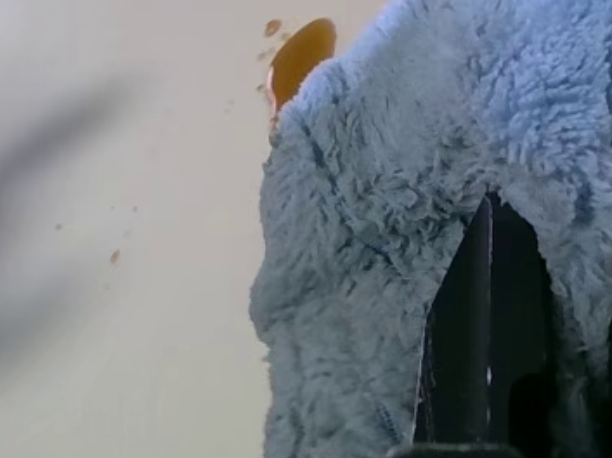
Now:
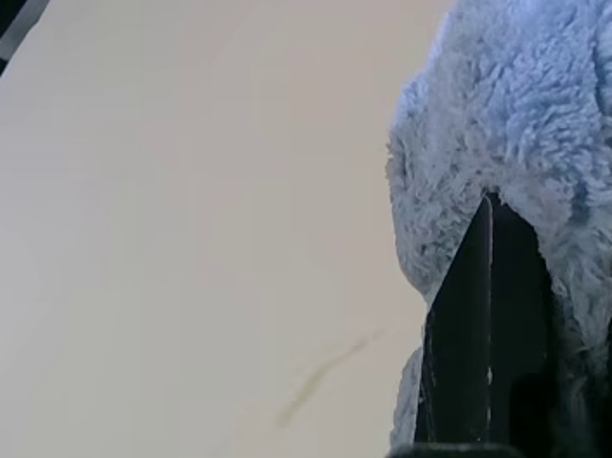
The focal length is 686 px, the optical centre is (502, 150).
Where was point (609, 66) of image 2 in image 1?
moved
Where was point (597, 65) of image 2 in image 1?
moved
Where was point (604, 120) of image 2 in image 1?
moved
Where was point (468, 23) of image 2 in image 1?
moved
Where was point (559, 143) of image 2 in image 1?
moved
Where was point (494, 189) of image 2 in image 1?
moved
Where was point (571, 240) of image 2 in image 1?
moved
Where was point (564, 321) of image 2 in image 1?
on the gripper
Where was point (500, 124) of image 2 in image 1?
moved
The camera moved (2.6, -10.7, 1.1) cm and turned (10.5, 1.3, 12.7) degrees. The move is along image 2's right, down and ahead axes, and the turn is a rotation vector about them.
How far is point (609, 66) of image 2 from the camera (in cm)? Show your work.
In image 1: it moved, so can't triangulate
Depth by eye ≈ 9.6 cm
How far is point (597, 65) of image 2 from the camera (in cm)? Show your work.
In image 1: it moved, so can't triangulate
Depth by eye ≈ 9.7 cm
